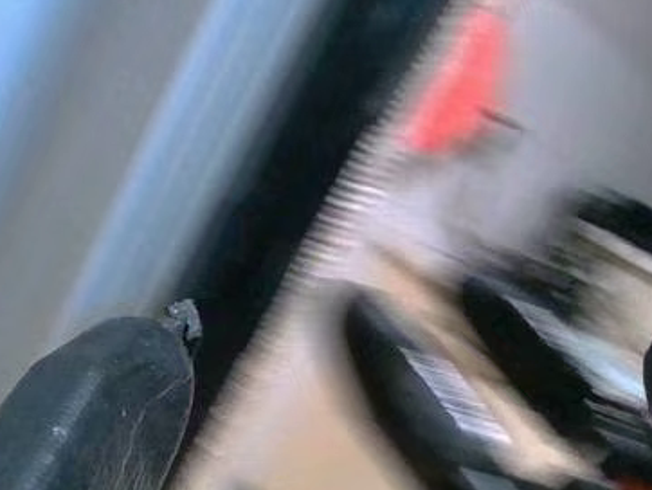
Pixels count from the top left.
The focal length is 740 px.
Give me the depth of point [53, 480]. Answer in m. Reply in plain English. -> Maybe 0.062 metres.
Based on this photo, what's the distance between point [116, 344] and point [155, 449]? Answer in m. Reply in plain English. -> Around 0.013 metres, point to point.
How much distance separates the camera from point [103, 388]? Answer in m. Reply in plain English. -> Depth: 0.073 metres.
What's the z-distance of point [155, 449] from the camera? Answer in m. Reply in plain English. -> Somewhere near 0.084 metres.
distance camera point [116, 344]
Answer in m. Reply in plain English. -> Looks like 0.082 metres.
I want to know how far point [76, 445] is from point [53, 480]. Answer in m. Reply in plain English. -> Best guess: 0.004 metres.
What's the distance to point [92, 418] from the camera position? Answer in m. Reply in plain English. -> Depth: 0.069 metres.
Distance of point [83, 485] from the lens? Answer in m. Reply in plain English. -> It's roughly 0.065 metres from the lens.
